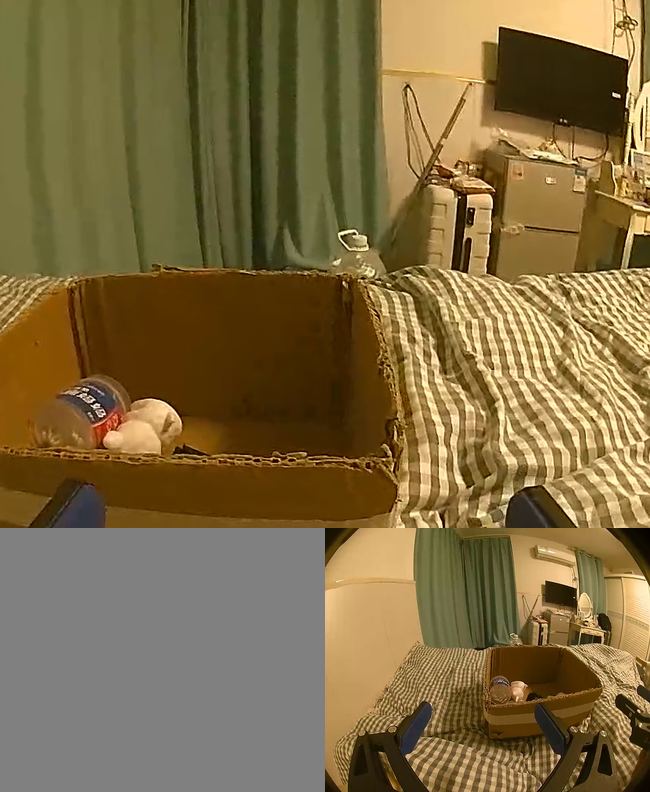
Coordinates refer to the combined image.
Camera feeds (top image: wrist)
The white soft toy at (146, 428) is how far from the camera in m? A rough figure will do. Approximately 0.36 metres.
Does the checked bedspread at (622, 416) sit beyond the 0.2 metres mark from the camera? Yes or no? Yes.
Measured from the camera, is the open cardboard box at (169, 525) farther than the plastic bottle at (82, 420)? Yes or no? No.
Depth estimate for pixel (465, 262), please. In m, please. A rough figure will do. Approximately 2.00 metres.
Would pixel (425, 462) be more than 0.66 metres from the camera in this shot? Yes or no? No.
How long would a straight line from the plastic bottle at (82, 420) to the open cardboard box at (169, 525) be in m? A rough figure will do. Approximately 0.17 metres.
How far into the scene is pixel (572, 193), counting from the camera in m? A rough figure will do. Approximately 1.94 metres.
